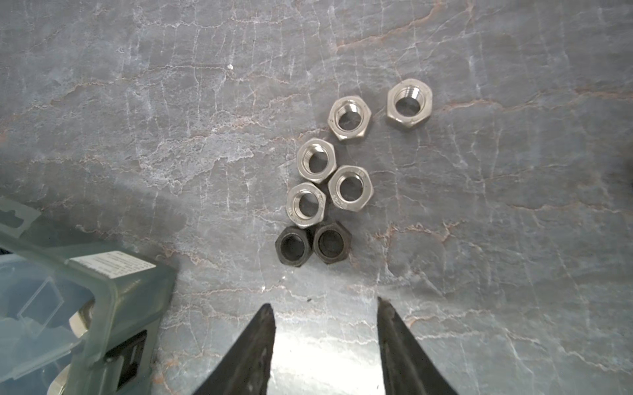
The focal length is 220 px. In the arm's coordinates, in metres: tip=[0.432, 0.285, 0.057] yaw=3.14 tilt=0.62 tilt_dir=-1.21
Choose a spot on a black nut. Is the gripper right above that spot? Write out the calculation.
Black nut: pixel (332, 237)
Going straight down, the gripper lands at: (339, 286)
Error right in the image ≈ -0.002 m
Error up in the image ≈ 0.027 m
Image right, in the arm's axes = (cos(yaw), sin(yaw)) = (cos(3.14), sin(3.14)) = (-1.000, 0.002)
Image up, in the arm's axes = (-sin(yaw), cos(yaw)) = (-0.002, -1.000)
Move = error right × image right + error up × image up = -0.002 × (-1.000, 0.002) + 0.027 × (-0.002, -1.000) = (0.002, -0.027) m
New position = tip + move = (0.432, 0.285) + (0.002, -0.027) = (0.434, 0.258) m
Distance to move = √(0.002² + (-0.027)²) = 0.027 m
Lined up (within 0.02 m)? 0.027 ≥ 0.02, so no
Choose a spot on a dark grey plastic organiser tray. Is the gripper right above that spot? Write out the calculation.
Dark grey plastic organiser tray: pixel (97, 354)
Going straight down, the gripper lands at: (339, 286)
Error right in the image ≈ -0.117 m
Error up in the image ≈ -0.026 m
Image right, in the arm's axes = (cos(yaw), sin(yaw)) = (cos(3.14), sin(3.14)) = (-1.000, 0.002)
Image up, in the arm's axes = (-sin(yaw), cos(yaw)) = (-0.002, -1.000)
Move = error right × image right + error up × image up = -0.117 × (-1.000, 0.002) + (-0.026) × (-0.002, -1.000) = (0.117, 0.026) m
New position = tip + move = (0.432, 0.285) + (0.117, 0.026) = (0.549, 0.311) m
Distance to move = √(0.117² + 0.026²) = 0.120 m
Lined up (within 0.02 m)? 0.120 ≥ 0.02, so no
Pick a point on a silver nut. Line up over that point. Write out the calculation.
Silver nut: pixel (346, 171)
Going straight down, the gripper lands at: (339, 286)
Error right in the image ≈ 0.008 m
Error up in the image ≈ 0.062 m
Image right, in the arm's axes = (cos(yaw), sin(yaw)) = (cos(3.14), sin(3.14)) = (-1.000, 0.002)
Image up, in the arm's axes = (-sin(yaw), cos(yaw)) = (-0.002, -1.000)
Move = error right × image right + error up × image up = 0.008 × (-1.000, 0.002) + 0.062 × (-0.002, -1.000) = (-0.008, -0.062) m
New position = tip + move = (0.432, 0.285) + (-0.008, -0.062) = (0.424, 0.223) m
Distance to move = √((-0.008)² + (-0.062)²) = 0.063 m
Already lined up (within 0.02 m)? 0.063 ≥ 0.02, so no
